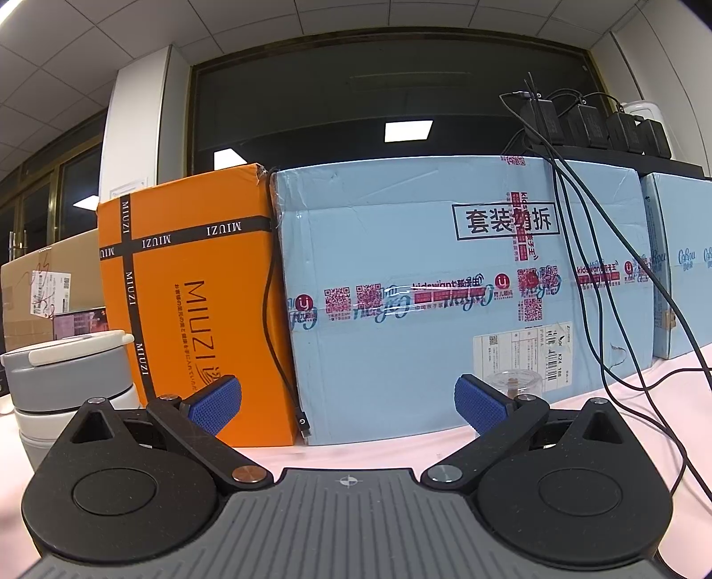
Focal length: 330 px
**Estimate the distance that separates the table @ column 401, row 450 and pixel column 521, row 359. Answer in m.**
0.158 m

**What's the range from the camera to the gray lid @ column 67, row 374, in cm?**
10.6 cm

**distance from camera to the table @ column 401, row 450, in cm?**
29.0 cm

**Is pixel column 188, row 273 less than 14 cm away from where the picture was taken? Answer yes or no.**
no

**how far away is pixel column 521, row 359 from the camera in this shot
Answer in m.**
0.314 m

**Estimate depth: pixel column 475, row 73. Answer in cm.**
238.5 cm

